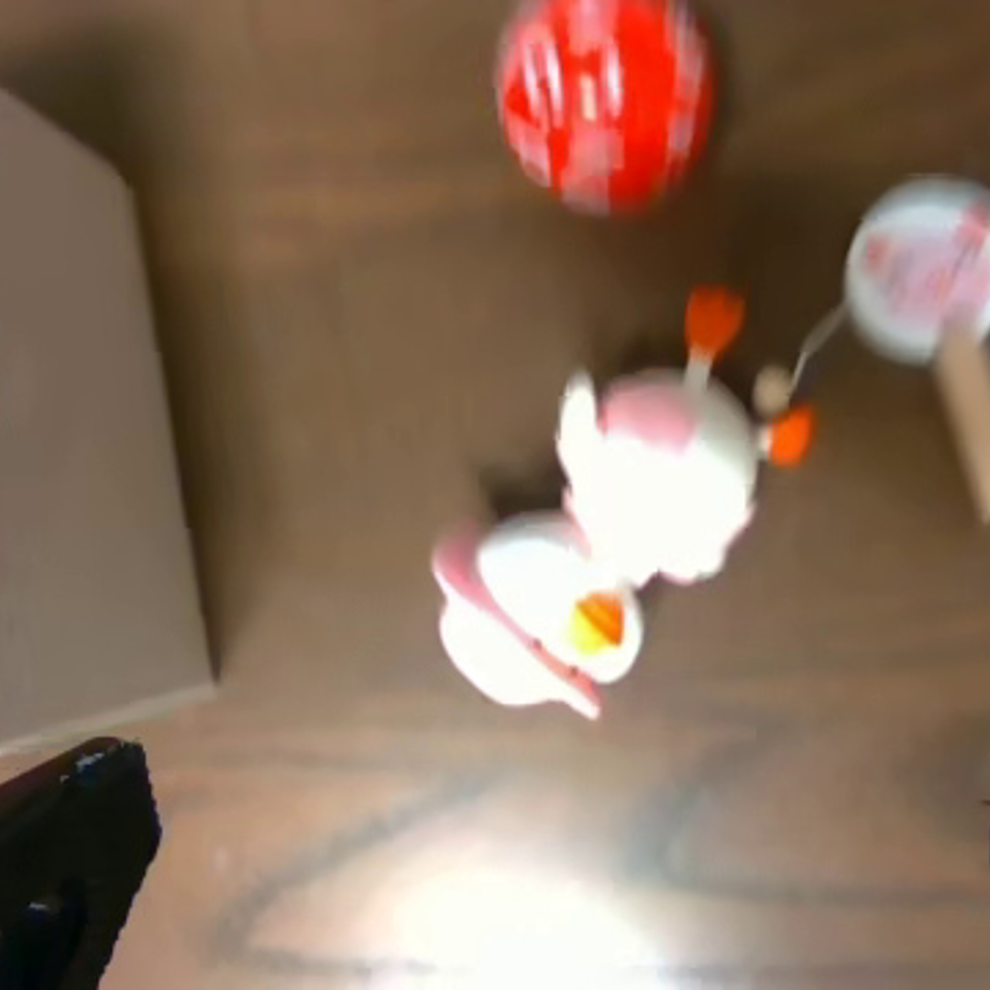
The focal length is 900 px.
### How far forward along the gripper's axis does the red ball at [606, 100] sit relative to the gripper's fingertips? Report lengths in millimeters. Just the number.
183

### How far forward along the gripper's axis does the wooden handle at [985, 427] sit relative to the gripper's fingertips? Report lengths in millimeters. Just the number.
174

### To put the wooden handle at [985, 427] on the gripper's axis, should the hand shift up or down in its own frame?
down

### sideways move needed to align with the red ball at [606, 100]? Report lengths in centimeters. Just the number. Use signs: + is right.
+1.1

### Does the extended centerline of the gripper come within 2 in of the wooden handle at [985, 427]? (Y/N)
N

